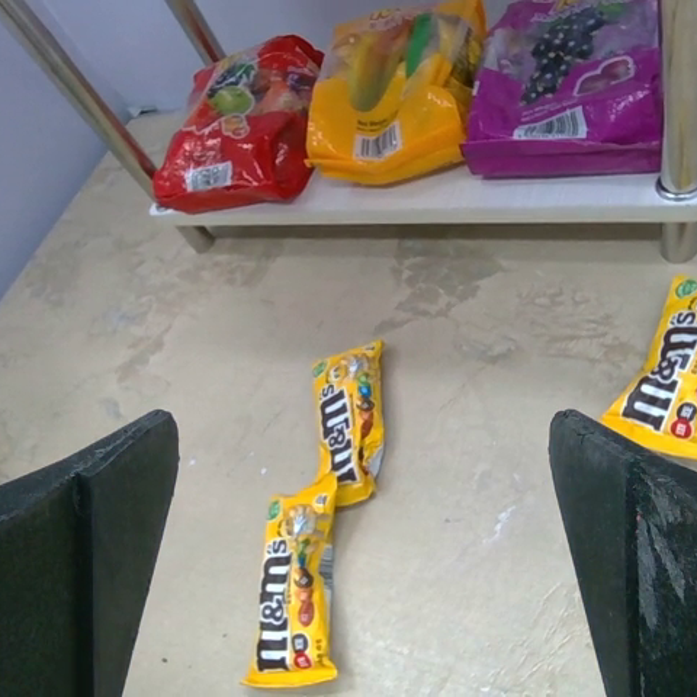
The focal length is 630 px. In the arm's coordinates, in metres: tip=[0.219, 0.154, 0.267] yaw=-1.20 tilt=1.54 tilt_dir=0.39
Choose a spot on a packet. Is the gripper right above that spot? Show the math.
Packet: at (659, 414)
Spot straight below the gripper: (542, 650)
Gap right in the picture ≈ 0.091 m
Gap up in the picture ≈ 0.119 m
Picture right, in the arm's axes = (cos(yaw), sin(yaw)) = (cos(-1.20), sin(-1.20)) = (0.362, -0.932)
Picture up, in the arm's axes = (-sin(yaw), cos(yaw)) = (0.932, 0.362)
Move = gap right × picture right + gap up × picture up = 0.091 × (0.362, -0.932) + 0.119 × (0.932, 0.362) = (0.144, -0.042) m
Target = tip + move = (0.219, 0.154) + (0.144, -0.042) = (0.363, 0.112) m
Distance to move = √(0.144² + (-0.042)²) = 0.150 m
Lined up (within 0.02 m)? 0.150 ≥ 0.02, so no
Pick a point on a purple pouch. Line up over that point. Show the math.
Purple pouch: at (565, 109)
Spot straight below the gripper: (542, 650)
Gap right in the picture ≈ 0.082 m
Gap up in the picture ≈ 0.301 m
Picture right, in the arm's axes = (cos(yaw), sin(yaw)) = (cos(-1.20), sin(-1.20)) = (0.362, -0.932)
Picture up, in the arm's axes = (-sin(yaw), cos(yaw)) = (0.932, 0.362)
Move = gap right × picture right + gap up × picture up = 0.082 × (0.362, -0.932) + 0.301 × (0.932, 0.362) = (0.310, 0.033) m
Target = tip + move = (0.219, 0.154) + (0.310, 0.033) = (0.529, 0.187) m
Distance to move = √(0.310² + 0.033²) = 0.312 m
Lined up already (within 0.02 m)? 0.312 ≥ 0.02, so no
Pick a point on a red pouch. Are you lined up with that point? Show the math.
Red pouch: at (237, 151)
Spot straight below the gripper: (542, 650)
Gap right in the picture ≈ -0.175 m
Gap up in the picture ≈ 0.377 m
Picture right, in the arm's axes = (cos(yaw), sin(yaw)) = (cos(-1.20), sin(-1.20)) = (0.362, -0.932)
Picture up, in the arm's axes = (-sin(yaw), cos(yaw)) = (0.932, 0.362)
Move = gap right × picture right + gap up × picture up = -0.175 × (0.362, -0.932) + 0.377 × (0.932, 0.362) = (0.288, 0.300) m
Target = tip + move = (0.219, 0.154) + (0.288, 0.300) = (0.507, 0.454) m
Distance to move = √(0.288² + 0.300²) = 0.416 m
Lined up (within 0.02 m)? 0.416 ≥ 0.02, so no
